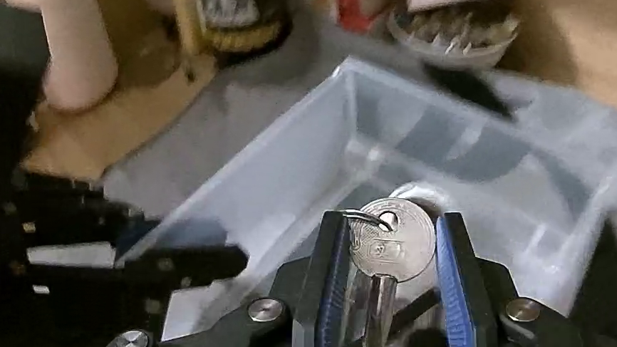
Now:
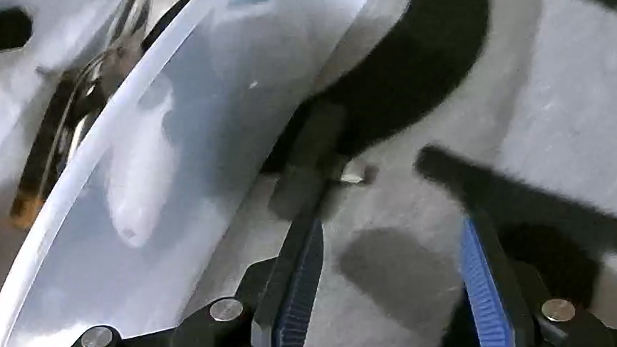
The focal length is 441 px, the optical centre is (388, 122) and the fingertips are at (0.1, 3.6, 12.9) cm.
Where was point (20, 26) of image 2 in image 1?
[236, 261]
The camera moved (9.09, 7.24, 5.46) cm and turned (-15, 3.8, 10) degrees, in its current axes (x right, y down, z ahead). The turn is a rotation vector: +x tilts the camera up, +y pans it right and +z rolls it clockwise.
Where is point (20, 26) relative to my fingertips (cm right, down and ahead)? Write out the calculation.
In image 1: (236, 261)
Lens distortion: too large to triangulate
Estimated depth ≈ 14.1 cm
Right of the camera ≈ -16.3 cm
Down from the camera ≈ -4.3 cm
From the fingertips = (right, down, depth) - fingertips = (-16.3, -4.3, 14.1) - (0.1, 3.6, 12.9) = (-16.4, -7.9, 1.2) cm
Is that point where the fingertips would close? no
